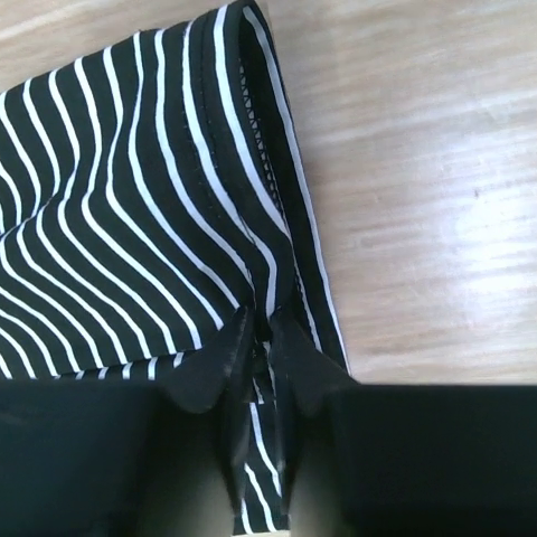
Q: gripper to the striped cloth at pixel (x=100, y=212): go left or go right?
A: Left.
Q: How far is the striped cloth beyond where the jaws currently end, along the gripper axis, in cm?
A: 2.9 cm in the pointing direction.
